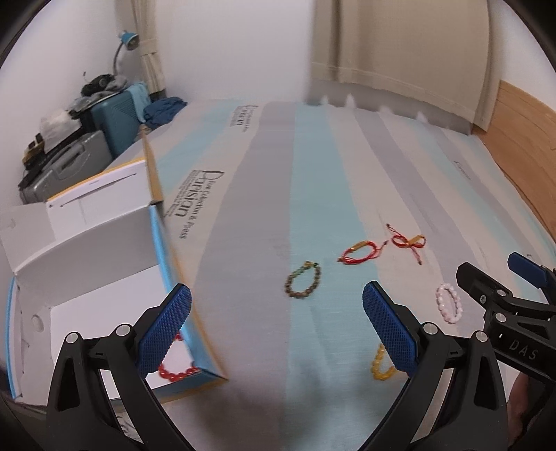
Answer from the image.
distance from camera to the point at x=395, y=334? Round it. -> 0.07 metres
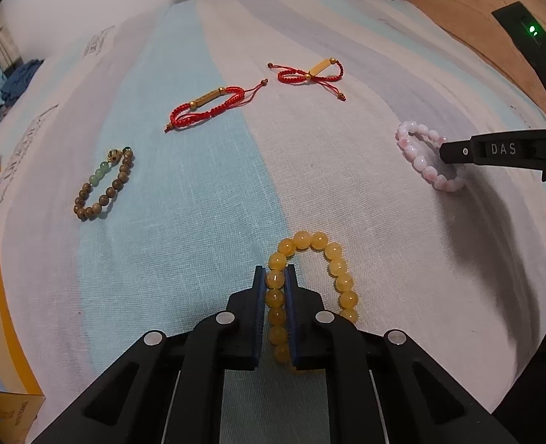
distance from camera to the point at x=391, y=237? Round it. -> 0.14 metres
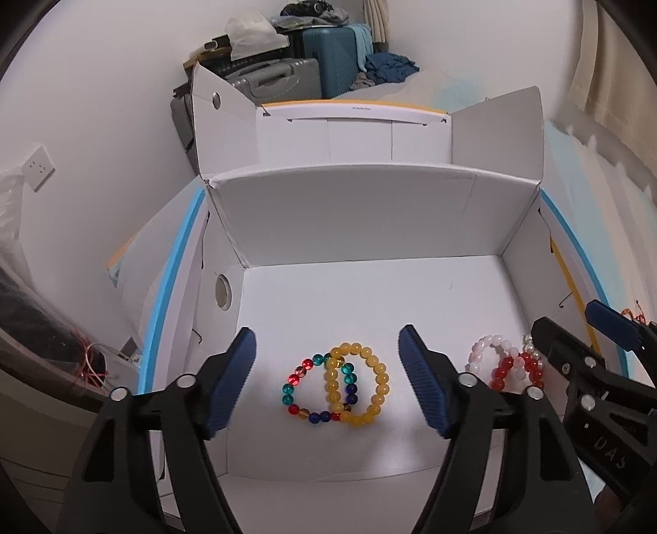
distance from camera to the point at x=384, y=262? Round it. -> 0.28 metres
